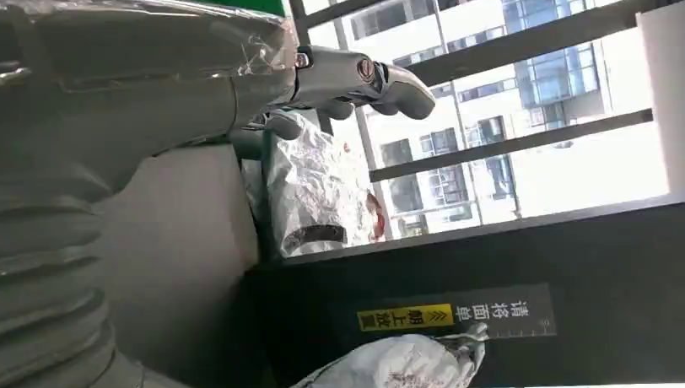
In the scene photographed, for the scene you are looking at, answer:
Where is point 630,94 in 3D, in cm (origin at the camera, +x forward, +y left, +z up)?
(170.0, -138.3, 48.0)

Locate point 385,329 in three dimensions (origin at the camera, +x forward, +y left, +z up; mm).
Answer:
(316, -38, -119)

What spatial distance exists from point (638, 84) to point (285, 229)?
202.2 centimetres

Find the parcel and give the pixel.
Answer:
[396, 373]

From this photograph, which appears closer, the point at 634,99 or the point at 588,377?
the point at 588,377

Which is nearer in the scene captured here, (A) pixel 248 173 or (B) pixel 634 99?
(A) pixel 248 173

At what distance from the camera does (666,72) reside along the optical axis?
1.572 m

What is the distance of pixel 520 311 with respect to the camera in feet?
0.914

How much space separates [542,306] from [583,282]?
0.034 meters

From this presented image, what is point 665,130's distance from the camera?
62.98 inches

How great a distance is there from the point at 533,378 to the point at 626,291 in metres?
0.096

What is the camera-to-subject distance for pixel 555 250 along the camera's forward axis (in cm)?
26.9

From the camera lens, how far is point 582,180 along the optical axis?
1849 millimetres

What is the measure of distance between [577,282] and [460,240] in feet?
0.293

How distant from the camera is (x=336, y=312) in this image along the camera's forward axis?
33.1 centimetres

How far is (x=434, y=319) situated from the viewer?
301 mm

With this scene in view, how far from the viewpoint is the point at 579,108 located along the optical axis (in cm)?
178.9

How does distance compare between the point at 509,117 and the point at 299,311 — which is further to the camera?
the point at 509,117
